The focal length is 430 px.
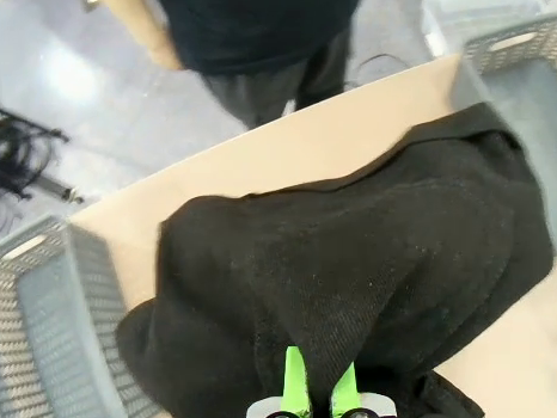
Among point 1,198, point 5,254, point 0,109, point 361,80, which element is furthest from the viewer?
point 1,198

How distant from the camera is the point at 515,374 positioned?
1.645 feet

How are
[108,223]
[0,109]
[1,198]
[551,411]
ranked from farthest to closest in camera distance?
[1,198] → [0,109] → [108,223] → [551,411]

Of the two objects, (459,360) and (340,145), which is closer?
(459,360)

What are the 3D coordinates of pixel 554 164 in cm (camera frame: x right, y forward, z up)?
(40.5, 54.8, 7.3)

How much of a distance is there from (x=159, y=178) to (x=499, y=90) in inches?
20.92

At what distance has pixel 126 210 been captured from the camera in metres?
0.63

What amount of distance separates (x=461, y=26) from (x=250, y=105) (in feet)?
3.75

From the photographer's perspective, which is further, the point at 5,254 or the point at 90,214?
the point at 90,214

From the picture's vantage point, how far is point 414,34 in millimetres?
1595

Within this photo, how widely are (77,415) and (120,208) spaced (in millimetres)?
332

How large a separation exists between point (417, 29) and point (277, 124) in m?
1.28

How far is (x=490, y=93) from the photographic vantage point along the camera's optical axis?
582mm

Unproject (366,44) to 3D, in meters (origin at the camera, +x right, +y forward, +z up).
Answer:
(0.337, 1.614, 0.658)

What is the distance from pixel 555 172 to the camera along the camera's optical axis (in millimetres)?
545

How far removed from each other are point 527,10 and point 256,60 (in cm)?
144.3

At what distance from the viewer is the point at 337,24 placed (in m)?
0.70

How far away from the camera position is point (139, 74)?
171.8cm

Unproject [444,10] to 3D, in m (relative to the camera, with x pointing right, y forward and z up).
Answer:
(0.633, 1.500, 0.800)

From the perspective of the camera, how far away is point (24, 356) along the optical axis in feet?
1.90

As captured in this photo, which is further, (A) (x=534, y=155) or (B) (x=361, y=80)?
(B) (x=361, y=80)

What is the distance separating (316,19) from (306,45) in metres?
0.06

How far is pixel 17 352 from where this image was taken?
1.857 feet
